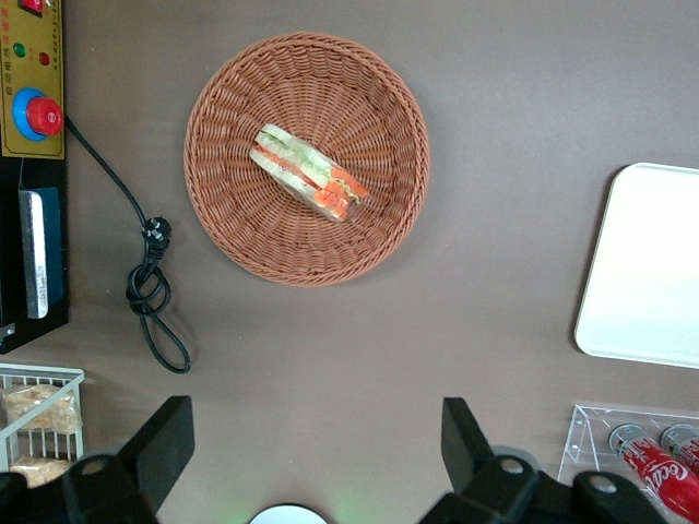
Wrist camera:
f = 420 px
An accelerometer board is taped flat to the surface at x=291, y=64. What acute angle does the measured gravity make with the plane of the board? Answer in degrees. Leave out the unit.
30
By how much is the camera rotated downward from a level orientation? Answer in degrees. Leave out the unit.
78
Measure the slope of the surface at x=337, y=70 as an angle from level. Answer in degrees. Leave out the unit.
59
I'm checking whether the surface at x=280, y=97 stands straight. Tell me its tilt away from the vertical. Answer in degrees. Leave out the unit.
87
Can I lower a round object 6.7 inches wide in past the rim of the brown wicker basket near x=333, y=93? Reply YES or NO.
YES.
